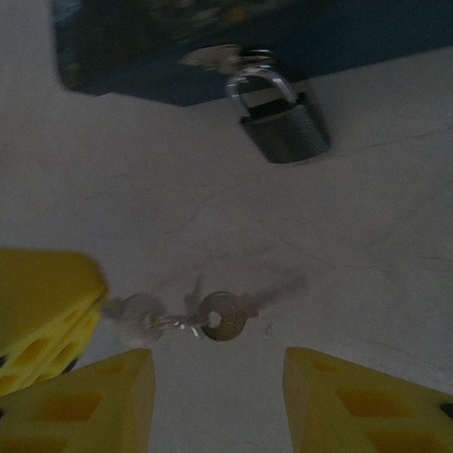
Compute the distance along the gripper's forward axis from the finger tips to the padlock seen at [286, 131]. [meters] 0.090 m
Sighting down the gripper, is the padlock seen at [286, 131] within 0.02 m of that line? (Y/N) N
